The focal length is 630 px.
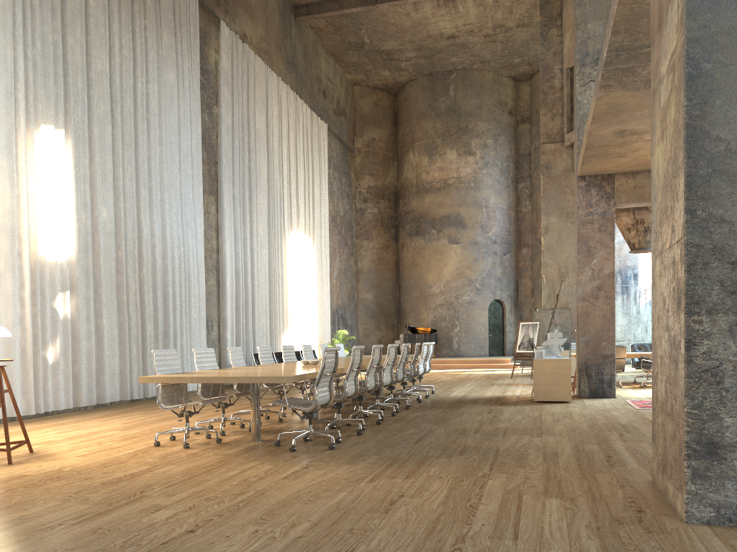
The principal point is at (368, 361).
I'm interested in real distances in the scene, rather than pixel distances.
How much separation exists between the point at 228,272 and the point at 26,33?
664 centimetres

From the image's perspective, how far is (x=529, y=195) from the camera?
2595 cm

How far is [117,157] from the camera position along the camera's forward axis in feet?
36.5

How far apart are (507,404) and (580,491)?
5905 mm

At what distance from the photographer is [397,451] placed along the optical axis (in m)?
6.10

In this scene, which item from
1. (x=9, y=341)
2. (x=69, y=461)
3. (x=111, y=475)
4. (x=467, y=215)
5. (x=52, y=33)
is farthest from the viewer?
(x=467, y=215)

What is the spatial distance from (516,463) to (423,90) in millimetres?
22983

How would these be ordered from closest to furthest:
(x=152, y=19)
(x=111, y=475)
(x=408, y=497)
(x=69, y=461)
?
(x=408, y=497)
(x=111, y=475)
(x=69, y=461)
(x=152, y=19)

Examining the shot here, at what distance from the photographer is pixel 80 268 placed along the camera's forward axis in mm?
10174

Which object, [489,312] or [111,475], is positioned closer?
[111,475]

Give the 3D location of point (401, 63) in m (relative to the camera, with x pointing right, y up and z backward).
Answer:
(1.27, 11.31, -24.00)

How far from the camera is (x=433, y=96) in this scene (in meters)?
24.9

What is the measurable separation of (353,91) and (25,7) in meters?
18.3

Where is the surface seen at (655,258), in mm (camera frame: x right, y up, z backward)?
(2033, 731, -4484)

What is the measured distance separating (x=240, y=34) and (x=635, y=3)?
13331 millimetres

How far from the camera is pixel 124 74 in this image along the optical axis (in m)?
11.4

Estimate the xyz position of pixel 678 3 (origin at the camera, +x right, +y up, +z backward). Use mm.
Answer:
(1797, 2076, -3668)

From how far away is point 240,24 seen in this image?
638 inches

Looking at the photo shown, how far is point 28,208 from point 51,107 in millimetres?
1730

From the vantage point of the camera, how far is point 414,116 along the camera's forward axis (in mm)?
25547

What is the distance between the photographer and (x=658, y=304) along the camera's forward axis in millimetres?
4389

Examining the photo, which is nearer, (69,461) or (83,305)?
(69,461)

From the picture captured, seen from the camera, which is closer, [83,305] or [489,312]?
[83,305]
